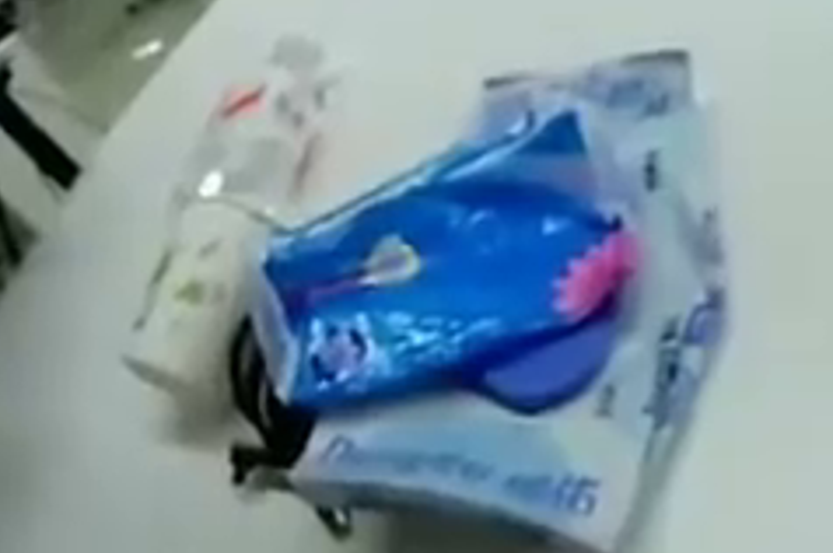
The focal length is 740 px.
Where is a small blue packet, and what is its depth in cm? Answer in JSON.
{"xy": [484, 253], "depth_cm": 26.6}
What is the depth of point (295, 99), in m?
0.408
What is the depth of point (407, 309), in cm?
25.5
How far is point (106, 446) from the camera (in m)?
0.358
